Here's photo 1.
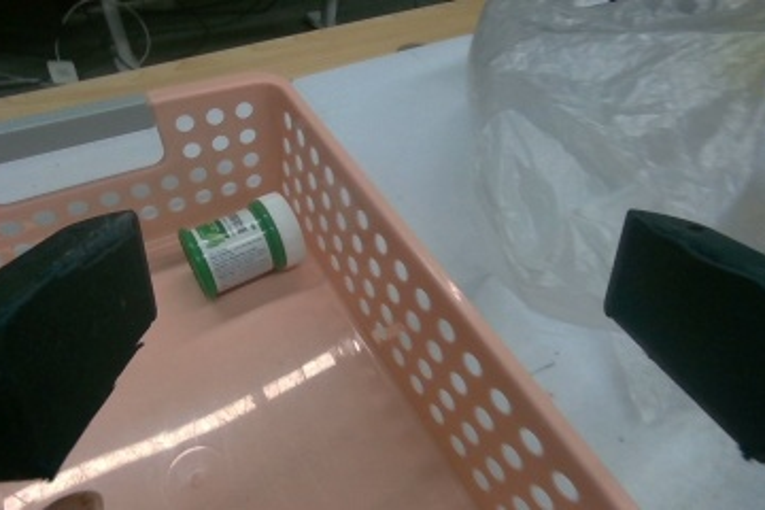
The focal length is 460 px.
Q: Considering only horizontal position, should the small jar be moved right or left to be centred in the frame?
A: right
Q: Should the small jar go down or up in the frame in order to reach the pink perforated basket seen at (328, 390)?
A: down
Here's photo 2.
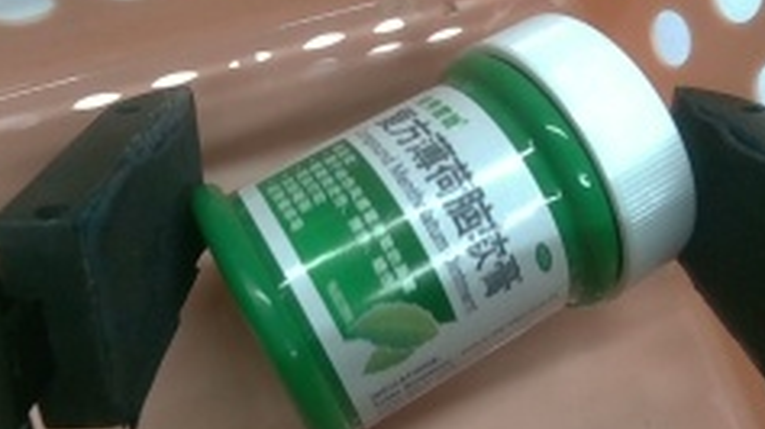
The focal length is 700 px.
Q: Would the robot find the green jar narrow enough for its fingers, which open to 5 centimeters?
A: yes
